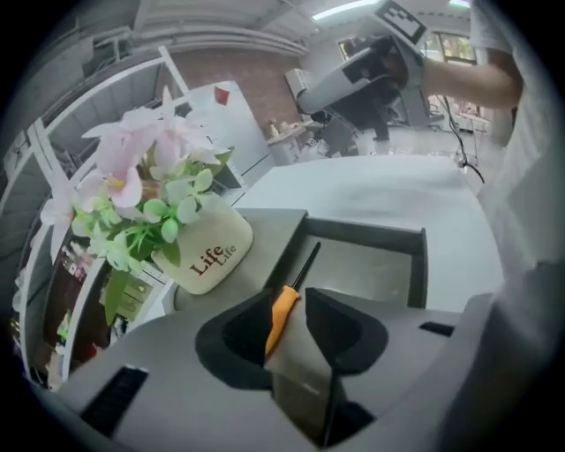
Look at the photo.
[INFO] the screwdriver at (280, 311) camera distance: 5.0 in
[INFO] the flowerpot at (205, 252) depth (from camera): 4.8 in
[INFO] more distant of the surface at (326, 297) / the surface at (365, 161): The surface at (365, 161)
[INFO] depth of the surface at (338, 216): 8.4 in
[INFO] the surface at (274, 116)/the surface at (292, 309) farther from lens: The surface at (274, 116)
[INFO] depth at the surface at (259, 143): 47.8 in
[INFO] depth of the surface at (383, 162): 10.4 in
